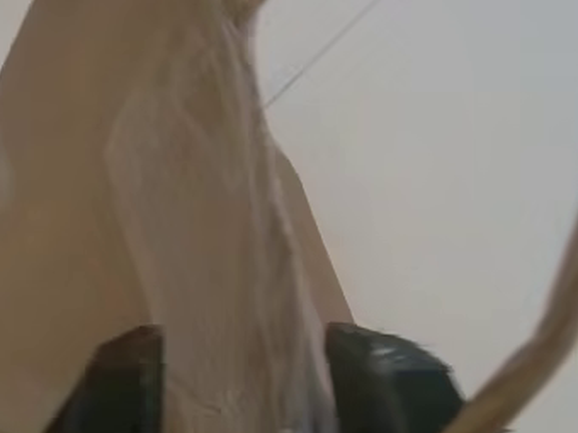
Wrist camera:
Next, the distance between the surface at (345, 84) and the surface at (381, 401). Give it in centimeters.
The distance separating the surface at (345, 84) and the surface at (381, 401) is roughly 23.9 centimeters.
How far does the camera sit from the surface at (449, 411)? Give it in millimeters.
From the viewpoint of this photo, the surface at (449, 411) is 71 millimeters away.
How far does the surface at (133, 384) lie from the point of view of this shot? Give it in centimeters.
Along the camera's viewing axis, the surface at (133, 384) is 7.3 centimeters out.
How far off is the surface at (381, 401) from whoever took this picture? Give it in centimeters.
The z-distance from the camera to the surface at (381, 401) is 7.0 centimeters.
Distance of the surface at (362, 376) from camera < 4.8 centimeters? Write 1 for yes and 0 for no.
0
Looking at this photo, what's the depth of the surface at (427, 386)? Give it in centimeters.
The distance from the camera to the surface at (427, 386) is 7.3 centimeters.
